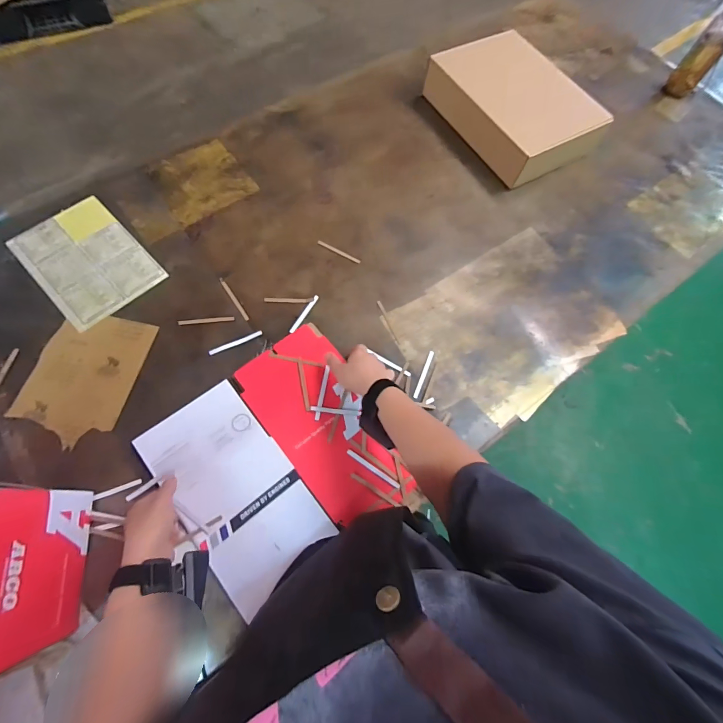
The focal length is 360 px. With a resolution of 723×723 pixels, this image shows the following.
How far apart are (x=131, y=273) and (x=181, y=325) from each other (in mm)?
155

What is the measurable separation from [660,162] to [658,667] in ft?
3.617

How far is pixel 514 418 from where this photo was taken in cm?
62.0

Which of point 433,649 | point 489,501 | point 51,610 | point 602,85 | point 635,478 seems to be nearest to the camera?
point 433,649

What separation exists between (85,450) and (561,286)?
2.906ft

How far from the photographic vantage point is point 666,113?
0.918m

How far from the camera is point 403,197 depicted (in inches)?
29.60

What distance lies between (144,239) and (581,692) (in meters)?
0.845

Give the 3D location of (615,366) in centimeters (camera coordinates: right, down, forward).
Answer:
(102.0, 2.1, 144.5)

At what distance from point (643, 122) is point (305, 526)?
3.988ft

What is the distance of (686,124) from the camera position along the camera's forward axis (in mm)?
907

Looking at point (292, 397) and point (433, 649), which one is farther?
point (292, 397)

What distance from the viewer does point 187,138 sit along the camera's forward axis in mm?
1648

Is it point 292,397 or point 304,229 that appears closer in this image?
point 292,397

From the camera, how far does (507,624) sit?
8.14 inches

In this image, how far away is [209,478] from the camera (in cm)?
55.0

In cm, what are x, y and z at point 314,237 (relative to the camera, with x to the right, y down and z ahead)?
(-9.6, -25.1, 72.9)

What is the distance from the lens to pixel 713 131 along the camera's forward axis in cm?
89.2

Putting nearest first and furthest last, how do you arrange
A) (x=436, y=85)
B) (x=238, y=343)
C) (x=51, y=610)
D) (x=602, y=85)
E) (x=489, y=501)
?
(x=489, y=501) < (x=51, y=610) < (x=238, y=343) < (x=436, y=85) < (x=602, y=85)

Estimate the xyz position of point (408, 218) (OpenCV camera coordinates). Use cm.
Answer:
(9.7, -29.3, 73.6)

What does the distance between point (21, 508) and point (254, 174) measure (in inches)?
27.38

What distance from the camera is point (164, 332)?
63.0 cm
